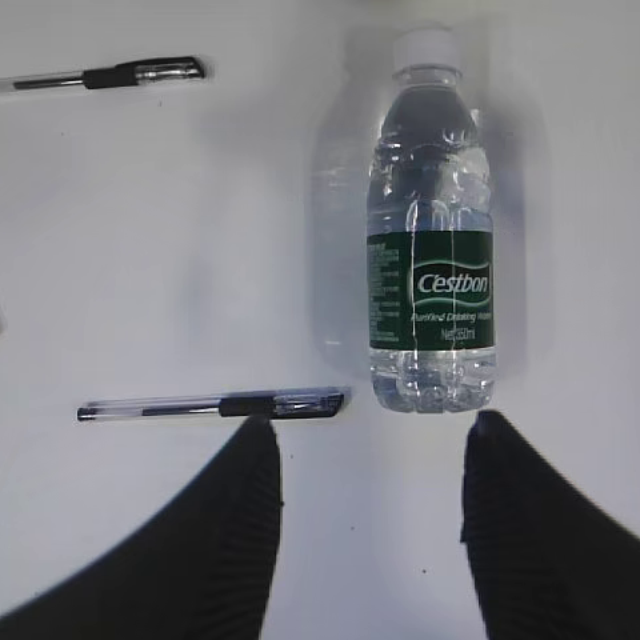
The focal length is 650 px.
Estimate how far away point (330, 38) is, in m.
0.350
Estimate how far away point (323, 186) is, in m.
0.353
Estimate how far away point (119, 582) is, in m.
0.069
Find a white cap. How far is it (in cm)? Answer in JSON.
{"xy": [422, 47], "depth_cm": 30.3}
